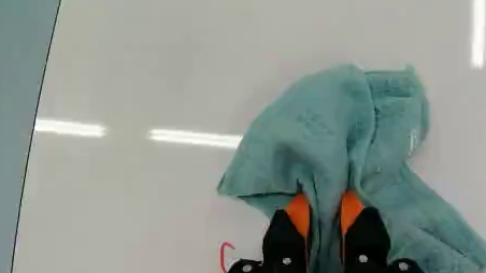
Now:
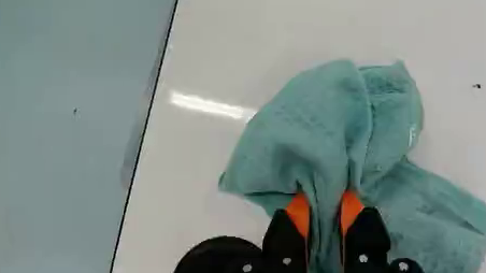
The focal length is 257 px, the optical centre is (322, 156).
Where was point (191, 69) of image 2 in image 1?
[56, 161]
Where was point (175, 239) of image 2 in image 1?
out of view
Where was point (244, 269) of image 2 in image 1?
on the gripper
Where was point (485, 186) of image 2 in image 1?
hidden
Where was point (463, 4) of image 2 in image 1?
[316, 60]
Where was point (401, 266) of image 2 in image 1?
on the gripper
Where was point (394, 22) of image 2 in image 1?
[249, 87]
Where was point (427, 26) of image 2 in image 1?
[282, 86]
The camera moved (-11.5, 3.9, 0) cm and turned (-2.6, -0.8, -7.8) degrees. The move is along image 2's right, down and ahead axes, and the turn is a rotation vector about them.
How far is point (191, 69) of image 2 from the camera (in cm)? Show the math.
Match in image 1: (56, 161)
Lens distortion: too large to triangulate
Estimated depth ≈ 22.4 cm
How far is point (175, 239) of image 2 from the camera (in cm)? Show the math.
Match in image 1: out of view, so can't triangulate
Estimated depth ≈ 21.2 cm
